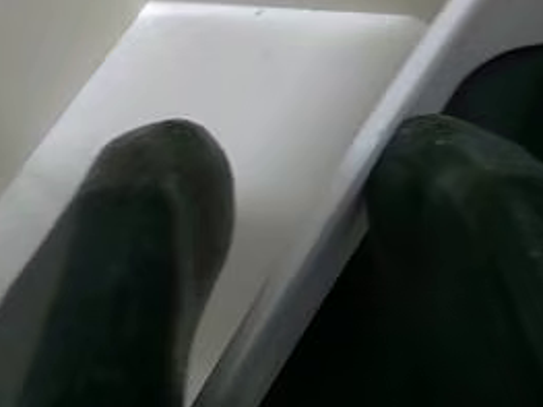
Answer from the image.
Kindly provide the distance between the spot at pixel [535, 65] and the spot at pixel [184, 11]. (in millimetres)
60
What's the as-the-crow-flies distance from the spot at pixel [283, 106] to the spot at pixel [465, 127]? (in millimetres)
48
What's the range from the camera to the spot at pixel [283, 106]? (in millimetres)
133
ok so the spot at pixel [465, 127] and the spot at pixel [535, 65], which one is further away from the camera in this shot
spot at pixel [535, 65]
